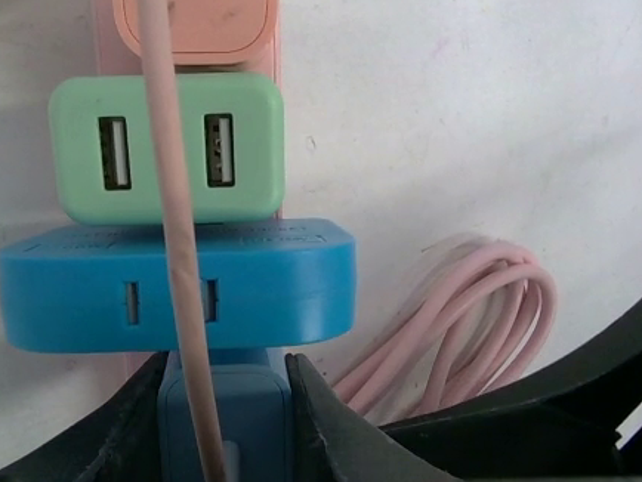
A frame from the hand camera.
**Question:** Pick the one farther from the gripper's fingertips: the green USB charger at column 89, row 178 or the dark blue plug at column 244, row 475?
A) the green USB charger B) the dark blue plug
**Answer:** A

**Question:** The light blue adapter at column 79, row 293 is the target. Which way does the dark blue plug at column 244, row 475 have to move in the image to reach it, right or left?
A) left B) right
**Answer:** A

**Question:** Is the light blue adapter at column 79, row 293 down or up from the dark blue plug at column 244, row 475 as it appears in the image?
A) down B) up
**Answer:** B

